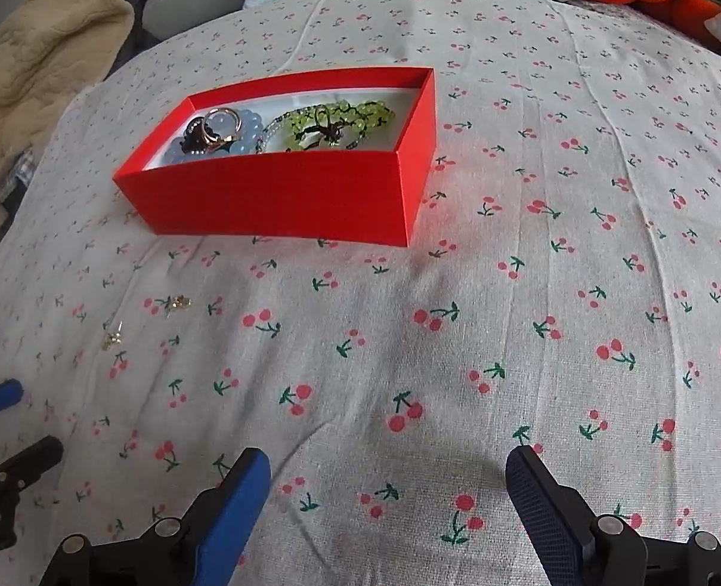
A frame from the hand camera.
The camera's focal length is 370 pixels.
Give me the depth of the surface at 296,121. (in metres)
~0.193 m
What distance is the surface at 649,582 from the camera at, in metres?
~0.040 m
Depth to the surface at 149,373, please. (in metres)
~0.165 m
